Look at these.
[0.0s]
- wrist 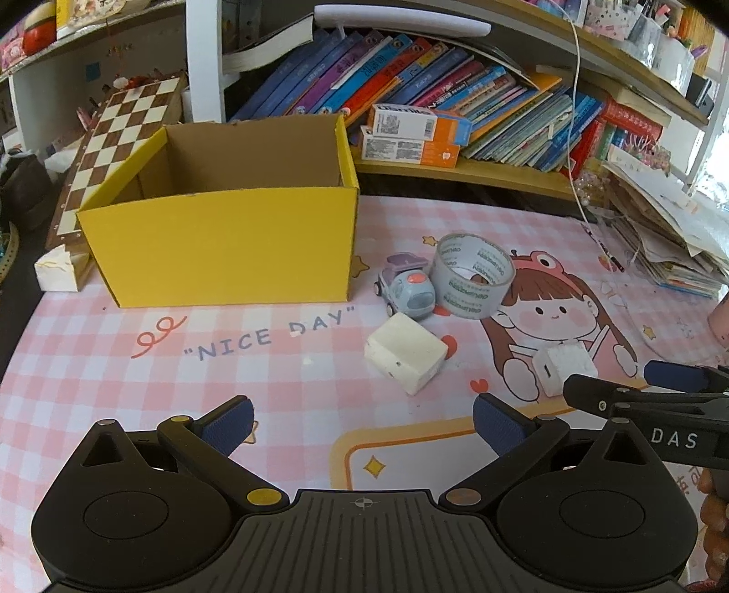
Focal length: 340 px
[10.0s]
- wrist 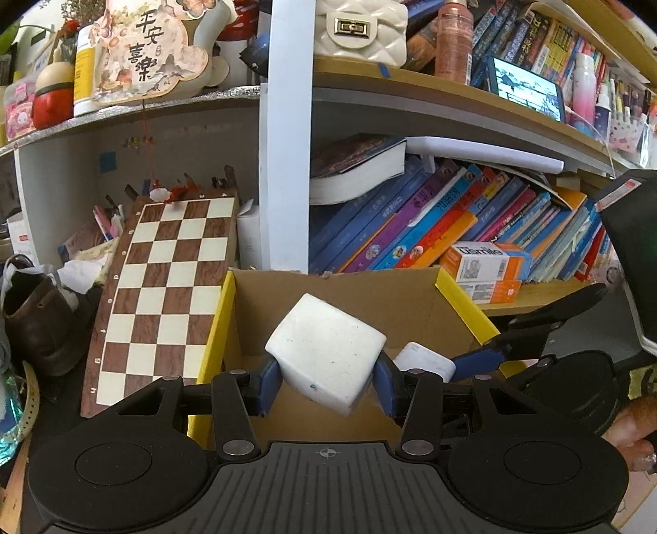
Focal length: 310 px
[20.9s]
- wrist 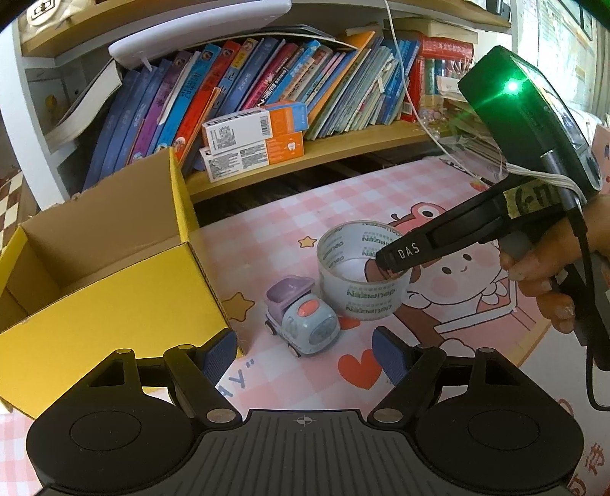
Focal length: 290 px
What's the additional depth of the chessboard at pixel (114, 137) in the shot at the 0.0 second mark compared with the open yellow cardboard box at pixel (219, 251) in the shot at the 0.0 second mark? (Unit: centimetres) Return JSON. {"result_cm": 6.7}
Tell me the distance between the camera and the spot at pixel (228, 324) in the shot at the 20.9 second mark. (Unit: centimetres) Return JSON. {"result_cm": 19.0}
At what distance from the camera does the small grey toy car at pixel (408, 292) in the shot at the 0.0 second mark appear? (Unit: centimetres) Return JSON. {"result_cm": 28.6}
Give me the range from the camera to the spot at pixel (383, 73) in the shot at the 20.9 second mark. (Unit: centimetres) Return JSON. {"result_cm": 43.0}
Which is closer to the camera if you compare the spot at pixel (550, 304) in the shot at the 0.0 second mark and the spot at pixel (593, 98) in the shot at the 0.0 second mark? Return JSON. {"result": "spot at pixel (550, 304) in the shot at the 0.0 second mark"}
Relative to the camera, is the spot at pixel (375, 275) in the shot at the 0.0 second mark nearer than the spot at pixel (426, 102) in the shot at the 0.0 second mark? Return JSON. {"result": true}
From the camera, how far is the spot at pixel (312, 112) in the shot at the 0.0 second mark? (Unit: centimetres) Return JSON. {"result_cm": 43.8}
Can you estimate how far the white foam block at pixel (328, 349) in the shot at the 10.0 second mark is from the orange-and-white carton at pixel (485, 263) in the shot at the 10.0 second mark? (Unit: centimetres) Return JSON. {"result_cm": 33.1}
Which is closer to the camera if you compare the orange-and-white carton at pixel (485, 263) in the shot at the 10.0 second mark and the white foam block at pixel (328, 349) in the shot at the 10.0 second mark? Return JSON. {"result": "white foam block"}
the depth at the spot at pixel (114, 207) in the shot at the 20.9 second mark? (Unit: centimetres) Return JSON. {"result_cm": 28.2}
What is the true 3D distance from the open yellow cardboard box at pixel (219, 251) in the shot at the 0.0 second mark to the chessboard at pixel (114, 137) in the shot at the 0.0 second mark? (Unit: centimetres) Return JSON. {"result_cm": 30.0}
